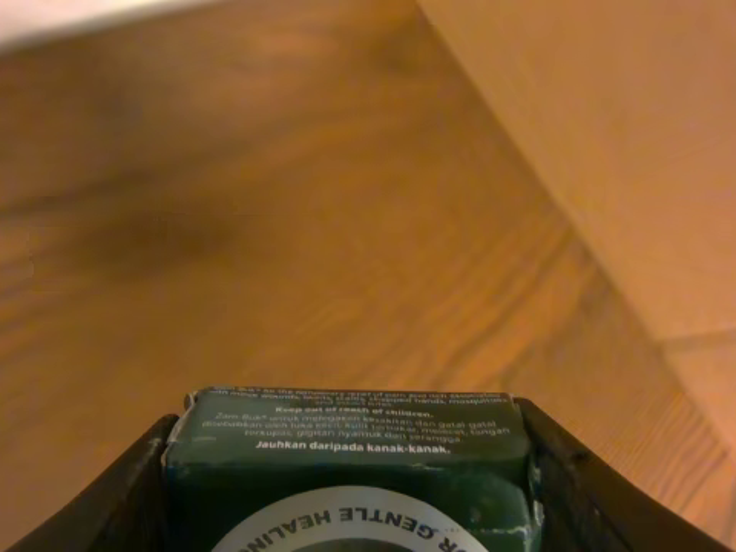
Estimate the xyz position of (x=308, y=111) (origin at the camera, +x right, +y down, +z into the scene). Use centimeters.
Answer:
(-4.1, -11.4, 34.2)

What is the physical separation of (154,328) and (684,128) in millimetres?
358

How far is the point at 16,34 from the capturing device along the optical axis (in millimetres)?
265

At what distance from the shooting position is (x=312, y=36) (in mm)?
363

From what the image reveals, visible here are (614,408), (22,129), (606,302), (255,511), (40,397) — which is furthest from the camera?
(606,302)

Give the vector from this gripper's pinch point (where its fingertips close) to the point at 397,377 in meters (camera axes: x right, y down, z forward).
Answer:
(0.025, 0.029, 0.219)

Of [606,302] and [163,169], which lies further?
[606,302]

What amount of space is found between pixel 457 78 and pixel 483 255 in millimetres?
152

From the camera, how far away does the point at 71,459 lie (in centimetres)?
22.4

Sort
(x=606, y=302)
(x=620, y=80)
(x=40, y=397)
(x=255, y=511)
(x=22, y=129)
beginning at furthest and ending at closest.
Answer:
(x=606, y=302) → (x=620, y=80) → (x=22, y=129) → (x=40, y=397) → (x=255, y=511)

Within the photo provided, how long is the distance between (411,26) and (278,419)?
40.5cm

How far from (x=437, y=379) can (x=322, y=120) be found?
7.58 inches

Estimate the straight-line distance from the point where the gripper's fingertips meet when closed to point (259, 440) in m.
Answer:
0.023

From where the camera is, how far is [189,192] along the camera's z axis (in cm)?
28.7

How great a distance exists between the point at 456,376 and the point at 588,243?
0.185 m

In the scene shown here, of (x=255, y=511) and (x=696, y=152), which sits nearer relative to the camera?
(x=255, y=511)

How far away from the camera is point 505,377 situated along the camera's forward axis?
351 millimetres

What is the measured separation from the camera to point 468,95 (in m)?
0.413

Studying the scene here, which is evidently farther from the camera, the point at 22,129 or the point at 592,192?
the point at 592,192

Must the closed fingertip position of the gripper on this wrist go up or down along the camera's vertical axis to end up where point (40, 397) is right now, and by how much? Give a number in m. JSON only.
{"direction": "down", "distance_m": 0.024}

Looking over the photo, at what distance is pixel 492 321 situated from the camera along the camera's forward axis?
1.185 feet

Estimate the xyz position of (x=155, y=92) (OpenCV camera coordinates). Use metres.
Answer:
(-0.130, -0.113, 0.295)

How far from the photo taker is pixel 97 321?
24.6 cm

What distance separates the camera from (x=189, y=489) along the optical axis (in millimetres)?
71

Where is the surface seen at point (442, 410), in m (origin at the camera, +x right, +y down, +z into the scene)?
(0.012, 0.022, 0.084)

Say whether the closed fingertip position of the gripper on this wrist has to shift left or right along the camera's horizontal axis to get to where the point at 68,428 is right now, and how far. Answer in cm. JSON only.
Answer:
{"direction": "left", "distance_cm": 13.6}

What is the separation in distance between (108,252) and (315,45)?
0.213 m
